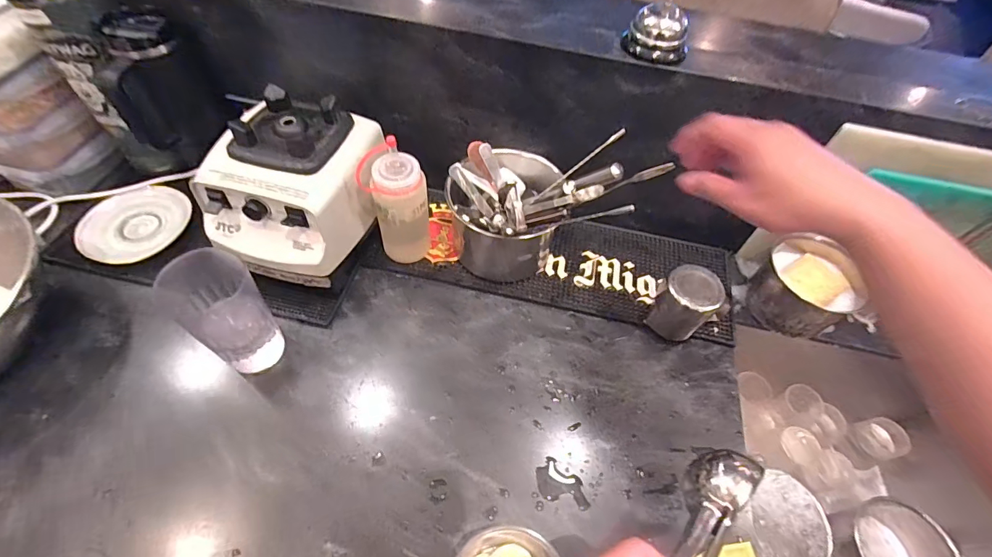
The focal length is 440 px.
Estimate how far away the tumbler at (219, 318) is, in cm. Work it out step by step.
Endpoints: (175, 258), (279, 361)
True size ≈ 17.8 cm
Size in pixels = √((279 - 175)² + (361 - 258)²) = 146 px
Distance from the camera = focal length · true size / size in pixels = 440 · 17.8 / 146 = 53.6 cm
